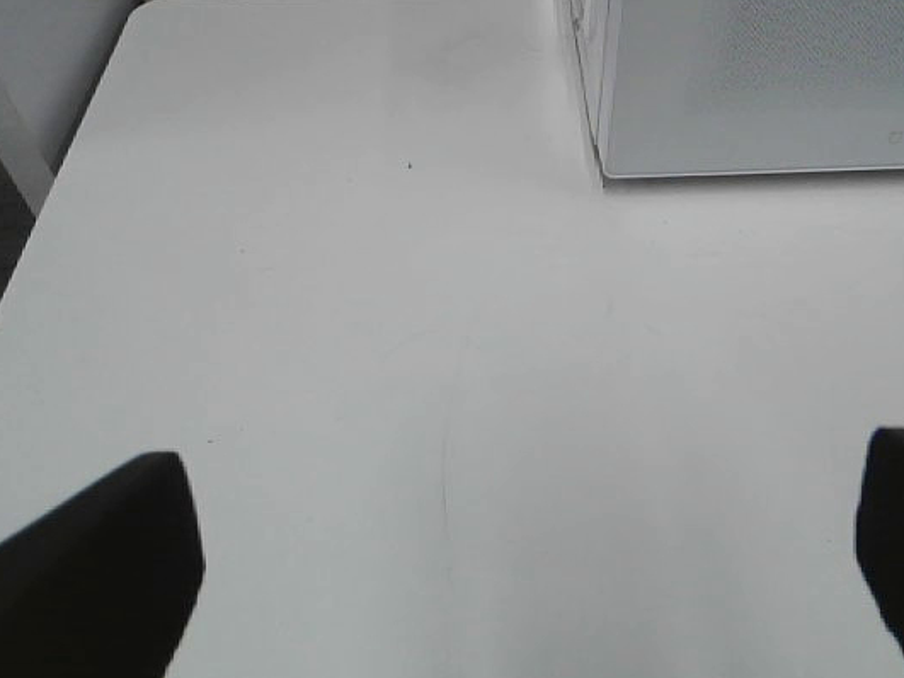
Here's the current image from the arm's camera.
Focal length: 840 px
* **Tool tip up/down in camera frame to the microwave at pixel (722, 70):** up
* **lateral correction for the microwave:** right
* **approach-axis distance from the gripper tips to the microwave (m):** 0.388
